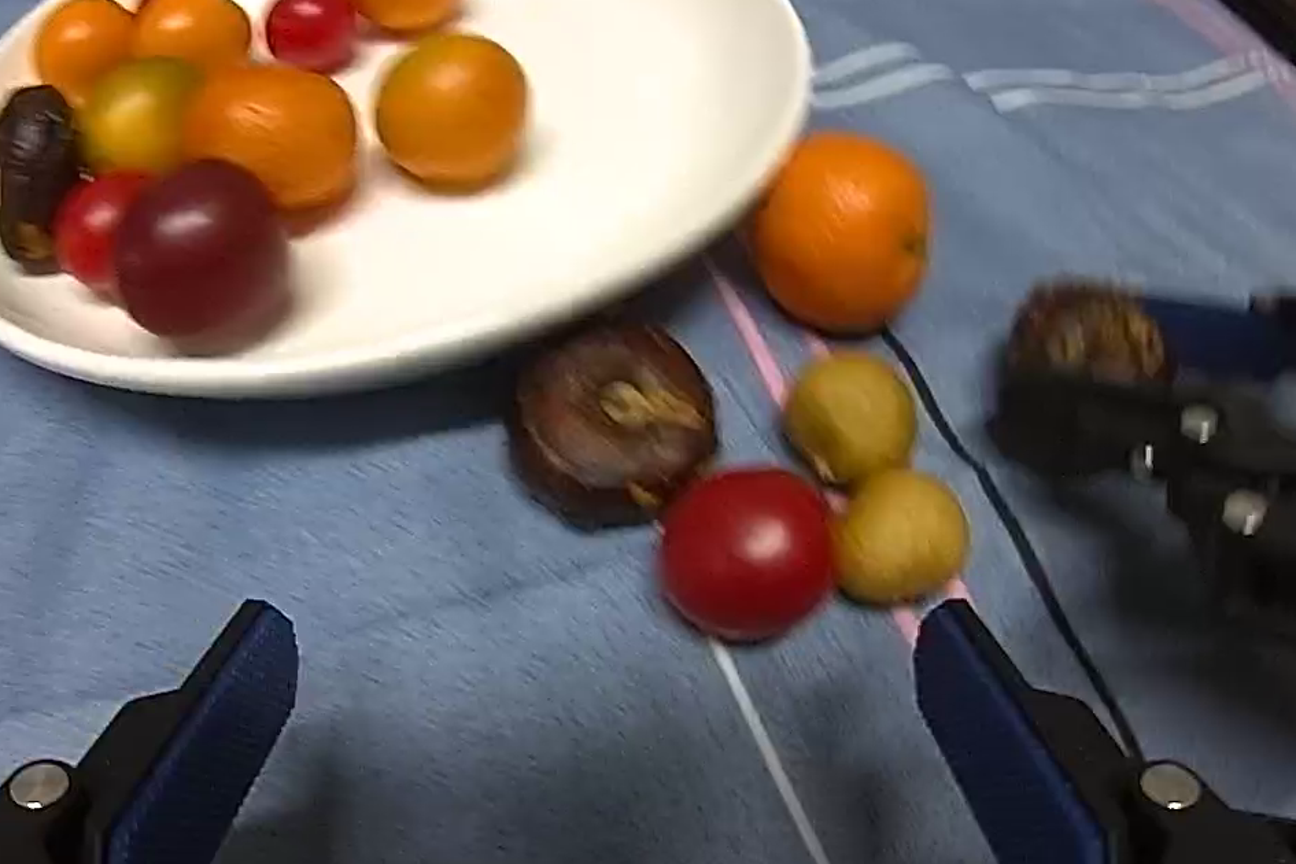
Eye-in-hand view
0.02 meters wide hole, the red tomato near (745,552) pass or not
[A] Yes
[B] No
[B] No
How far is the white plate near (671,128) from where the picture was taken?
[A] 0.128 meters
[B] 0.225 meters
[B] 0.225 meters
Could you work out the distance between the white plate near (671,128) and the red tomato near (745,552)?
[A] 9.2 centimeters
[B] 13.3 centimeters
[B] 13.3 centimeters
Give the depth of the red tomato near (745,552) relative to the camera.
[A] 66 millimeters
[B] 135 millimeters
[B] 135 millimeters
